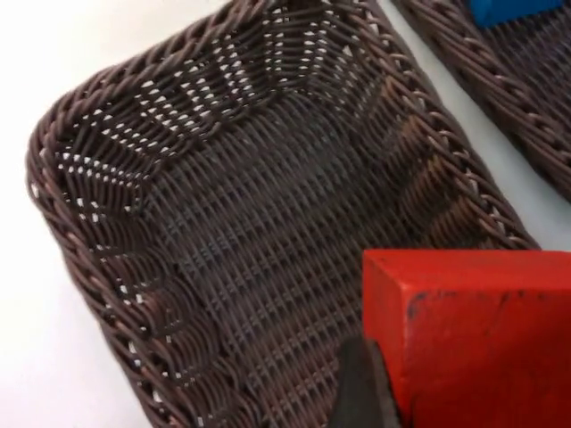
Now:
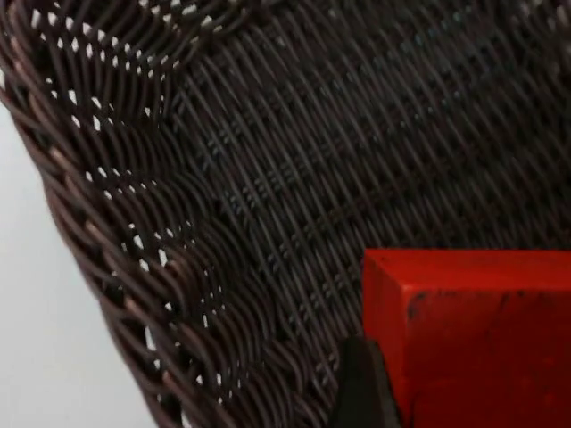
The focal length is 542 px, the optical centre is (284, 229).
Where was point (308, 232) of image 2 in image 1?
[237, 282]
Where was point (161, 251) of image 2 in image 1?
[137, 295]
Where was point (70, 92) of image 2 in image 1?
[78, 199]
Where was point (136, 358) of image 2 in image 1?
[124, 357]
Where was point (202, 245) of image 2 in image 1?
[166, 293]
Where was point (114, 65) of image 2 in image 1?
[105, 181]
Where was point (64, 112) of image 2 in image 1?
[75, 211]
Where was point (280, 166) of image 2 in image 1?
[217, 239]
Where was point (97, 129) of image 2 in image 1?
[95, 221]
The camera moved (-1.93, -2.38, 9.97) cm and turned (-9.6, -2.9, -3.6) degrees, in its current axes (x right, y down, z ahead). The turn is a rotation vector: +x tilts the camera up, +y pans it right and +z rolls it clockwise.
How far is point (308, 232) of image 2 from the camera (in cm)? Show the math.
Same point in image 1: (237, 282)
Lens distortion: small
Without the rotation = (237, 282) rotated by (9.6, 2.9, 3.6) degrees = (264, 189)
Shift in x = 264 − 308 = -44 px
Pixels from centre = 264 − 284 = -20 px
Depth = (focal length × move right − pixels from centre × move ahead) ÷ shift = (542 × (-1.93) − (-20) × 9.97) ÷ (-44) = (-1046.06 − (-199.4)) ÷ (-44) = -846.66 ÷ (-44) = 19.2 cm
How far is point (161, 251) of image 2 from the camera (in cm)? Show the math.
Same point in image 1: (137, 295)
Lens distortion: small
Without the rotation = (137, 295) rotated by (9.6, 2.9, 3.6) degrees = (166, 195)
Shift in y = 195 − 251 = -56 px
Pixels from centre = 195 − 229 = -34 px
Depth = (focal length × move down − pixels from centre × move ahead) ÷ shift = (542 × (-2.38) − (-34) × 9.97) ÷ (-56) = (-1289.96 − (-338.98)) ÷ (-56) = -950.98 ÷ (-56) = 17.0 cm
